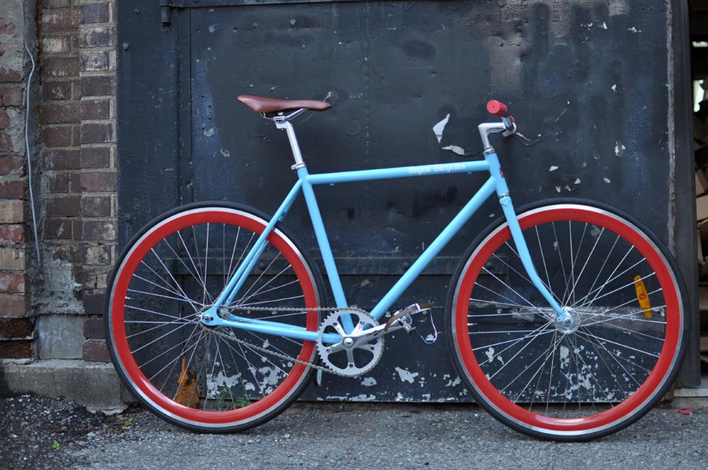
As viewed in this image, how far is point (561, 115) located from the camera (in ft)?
10.9

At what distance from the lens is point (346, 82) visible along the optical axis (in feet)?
11.1

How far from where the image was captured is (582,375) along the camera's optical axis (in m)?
3.38

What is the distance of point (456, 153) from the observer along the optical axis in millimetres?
3361

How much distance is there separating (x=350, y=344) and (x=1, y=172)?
1.84 metres

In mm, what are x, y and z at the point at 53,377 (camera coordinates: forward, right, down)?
(3533, -1400, 666)

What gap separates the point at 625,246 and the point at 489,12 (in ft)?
3.89

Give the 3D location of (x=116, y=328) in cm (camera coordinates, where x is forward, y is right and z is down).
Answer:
(326, -102, 40)

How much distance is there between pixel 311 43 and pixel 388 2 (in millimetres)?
382

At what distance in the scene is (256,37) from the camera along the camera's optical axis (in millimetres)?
3398

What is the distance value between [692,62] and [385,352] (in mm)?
3667

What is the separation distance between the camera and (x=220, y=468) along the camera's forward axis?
9.39ft

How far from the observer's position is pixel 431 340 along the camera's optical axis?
3428mm

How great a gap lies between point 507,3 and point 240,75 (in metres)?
1.22

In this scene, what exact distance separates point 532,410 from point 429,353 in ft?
1.75

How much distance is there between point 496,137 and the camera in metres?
3.34

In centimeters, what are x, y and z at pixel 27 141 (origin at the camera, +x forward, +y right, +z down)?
(350, -151, -43)

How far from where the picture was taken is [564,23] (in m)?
3.30
